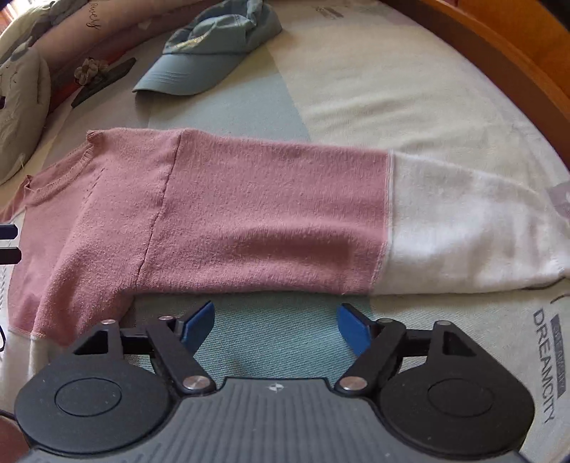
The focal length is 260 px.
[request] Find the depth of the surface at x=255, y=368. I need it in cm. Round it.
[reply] About 16 centimetres
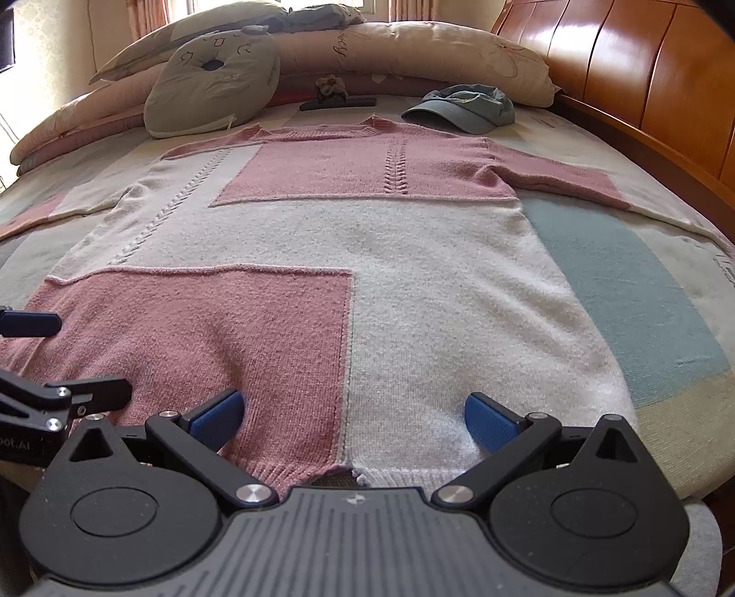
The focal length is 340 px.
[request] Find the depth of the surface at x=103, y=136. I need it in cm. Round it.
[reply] About 77 centimetres
